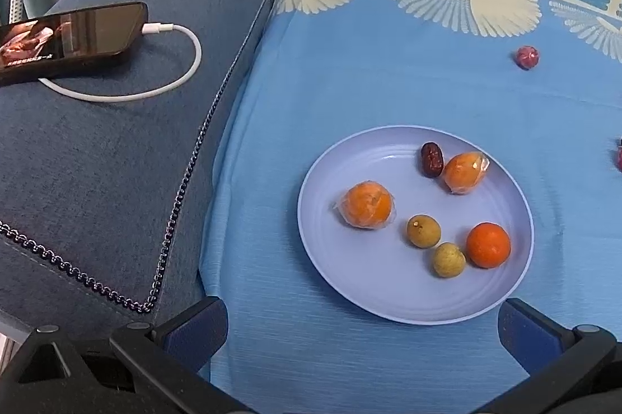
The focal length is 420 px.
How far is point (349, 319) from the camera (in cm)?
29.8
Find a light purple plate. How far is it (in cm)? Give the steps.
Position in the image: (376, 269)
Edge pixels: (301, 187), (529, 263)
Size in pixels = sqrt((529 - 301)^2 + (263 - 187)^2) = 240 px
Physical size ≈ 19.4 cm
Distance from the camera = focal length * physical size / size in pixels = 420 * 19.4 / 240 = 33.9 cm
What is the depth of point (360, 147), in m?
0.379
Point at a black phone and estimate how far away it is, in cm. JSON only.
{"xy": [84, 40], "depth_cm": 22.1}
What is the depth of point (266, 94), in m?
0.424
